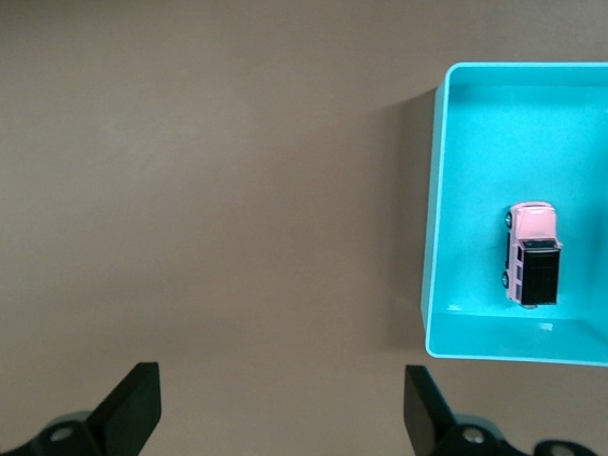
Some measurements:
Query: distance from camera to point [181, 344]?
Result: 62.1 centimeters
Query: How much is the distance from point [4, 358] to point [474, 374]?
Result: 71.4 centimeters
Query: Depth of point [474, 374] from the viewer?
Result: 58.0 centimeters
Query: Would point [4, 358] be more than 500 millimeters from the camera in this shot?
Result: Yes
